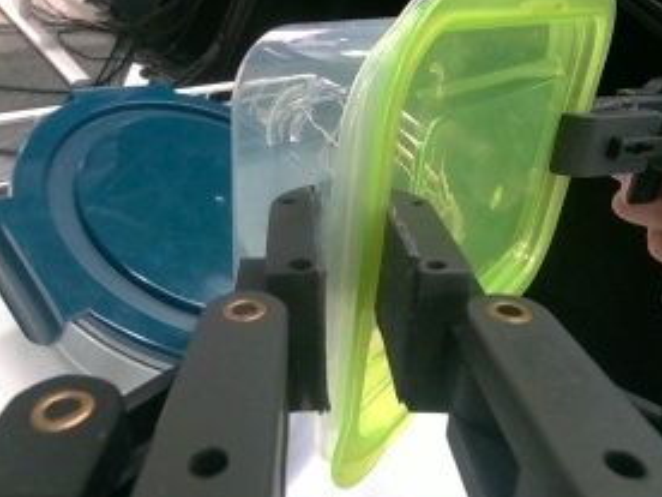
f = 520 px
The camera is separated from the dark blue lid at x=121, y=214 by 18 cm.
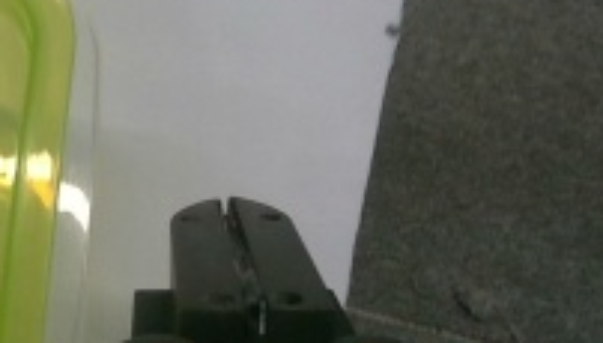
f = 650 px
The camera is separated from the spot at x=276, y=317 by 8 cm.
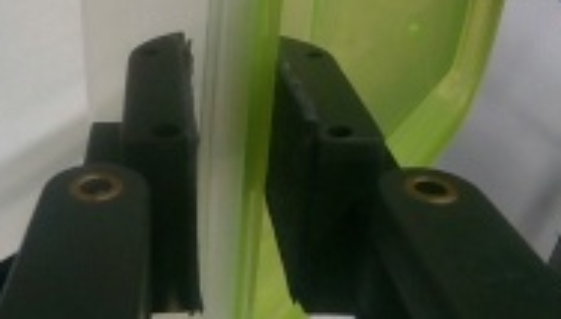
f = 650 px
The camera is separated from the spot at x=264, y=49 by 10 cm.
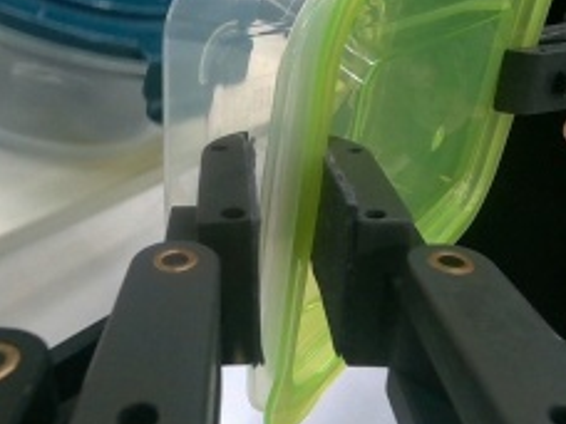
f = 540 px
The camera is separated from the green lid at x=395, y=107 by 19 cm.
